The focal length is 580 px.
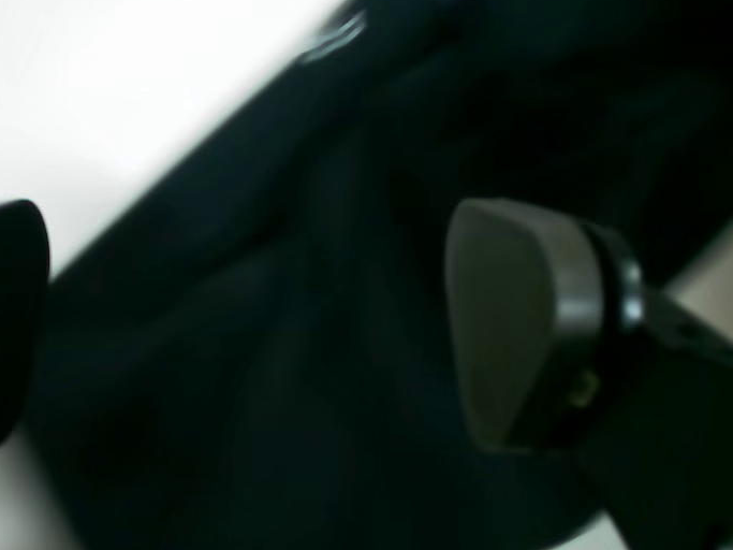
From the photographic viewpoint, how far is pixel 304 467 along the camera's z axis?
8.47 inches

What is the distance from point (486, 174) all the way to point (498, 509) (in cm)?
13.7

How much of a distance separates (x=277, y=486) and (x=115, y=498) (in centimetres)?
6.0

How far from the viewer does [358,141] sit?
20.0 centimetres

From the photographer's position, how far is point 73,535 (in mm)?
199

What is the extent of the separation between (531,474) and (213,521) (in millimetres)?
132

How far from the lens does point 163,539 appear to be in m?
0.208

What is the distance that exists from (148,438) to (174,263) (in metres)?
0.066

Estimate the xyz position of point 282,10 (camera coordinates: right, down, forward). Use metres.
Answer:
(-0.032, -0.101, 0.221)

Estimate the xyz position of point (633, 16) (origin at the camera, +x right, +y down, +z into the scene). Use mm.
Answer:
(112, -110, 271)

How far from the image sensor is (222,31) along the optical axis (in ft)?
0.698

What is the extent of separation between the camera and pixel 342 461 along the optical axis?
21.5 cm

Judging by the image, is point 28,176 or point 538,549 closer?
point 28,176

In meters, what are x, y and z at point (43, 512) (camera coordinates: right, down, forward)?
(-0.117, 0.087, 0.195)

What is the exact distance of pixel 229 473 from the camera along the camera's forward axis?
0.212 metres

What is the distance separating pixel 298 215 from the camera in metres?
0.202

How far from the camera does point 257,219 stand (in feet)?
0.701

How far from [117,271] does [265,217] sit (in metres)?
0.058

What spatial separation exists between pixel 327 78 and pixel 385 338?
0.329ft
